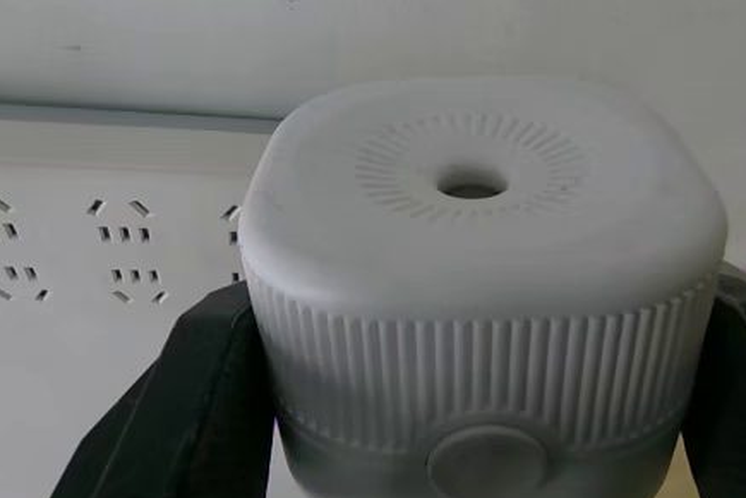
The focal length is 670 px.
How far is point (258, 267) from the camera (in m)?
0.075
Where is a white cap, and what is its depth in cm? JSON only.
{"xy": [481, 256], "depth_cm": 6.8}
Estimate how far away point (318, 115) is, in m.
0.096
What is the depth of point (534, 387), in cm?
6.9
